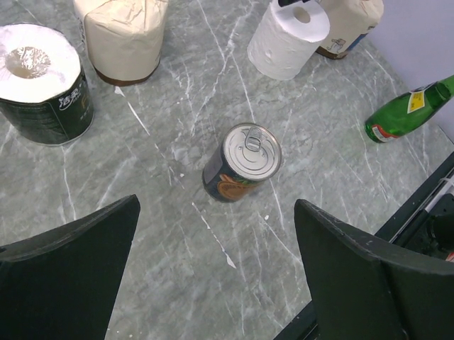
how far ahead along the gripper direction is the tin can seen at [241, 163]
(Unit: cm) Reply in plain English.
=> The tin can seen at [241, 163] lies ahead of the gripper tips, along the gripper axis, by 12.9 cm.
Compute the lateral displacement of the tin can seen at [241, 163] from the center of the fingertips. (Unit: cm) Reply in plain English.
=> The side offset from the fingertips to the tin can seen at [241, 163] works out to 2.2 cm to the right.
